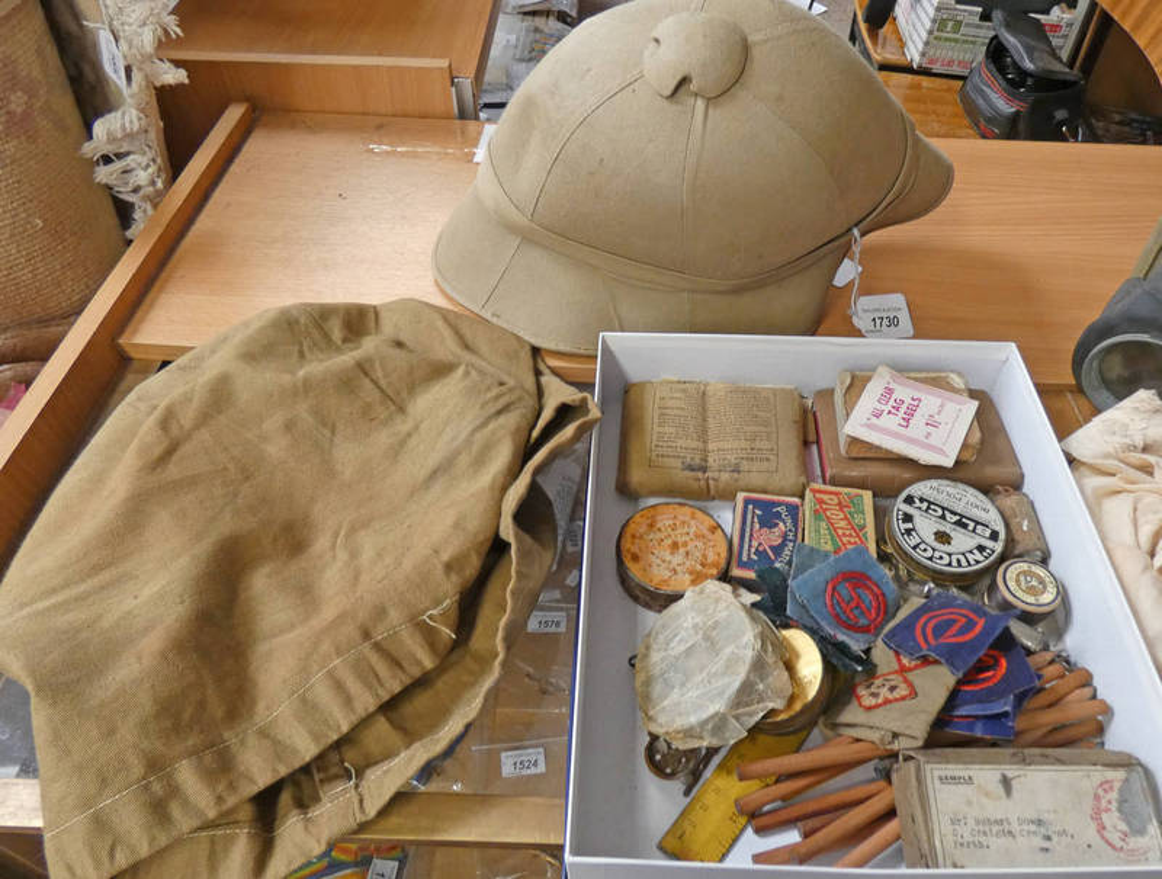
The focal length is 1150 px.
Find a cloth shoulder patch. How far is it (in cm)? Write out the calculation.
Location: (947, 631)
Endpoints: (883, 637), (1007, 625)
Span in pixels = sqrt((1007 - 883)^2 + (637 - 625)^2) = 125 px
True span: about 6.5 cm
Depth = focal length * true span / span in pixels = 1150 * 6.5 / 125 = 59.8 cm
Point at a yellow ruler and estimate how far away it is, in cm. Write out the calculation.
Location: (721, 798)
Endpoints: (677, 857), (805, 730)
Span in pixels = sqrt((805 - 677)^2 + (857 - 730)^2) = 180 px
True span: about 9.4 cm
Depth = focal length * true span / span in pixels = 1150 * 9.4 / 180 = 60.1 cm
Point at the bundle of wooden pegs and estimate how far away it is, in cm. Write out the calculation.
Location: (878, 796)
Endpoints: (756, 828), (1095, 698)
Span in pixels = sqrt((1095 - 756)^2 + (828 - 698)^2) = 363 px
True span: about 18.9 cm
Depth = focal length * true span / span in pixels = 1150 * 18.9 / 363 = 59.9 cm
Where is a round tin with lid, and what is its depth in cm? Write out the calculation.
Location: (946, 532)
Endpoints: (892, 512), (1001, 552)
Span in pixels = sqrt((1001 - 892)^2 + (552 - 512)^2) = 116 px
True span: about 6.7 cm
Depth = focal length * true span / span in pixels = 1150 * 6.7 / 116 = 66.4 cm
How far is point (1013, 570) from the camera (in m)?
0.650
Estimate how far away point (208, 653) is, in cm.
57.5
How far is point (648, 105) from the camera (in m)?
0.657
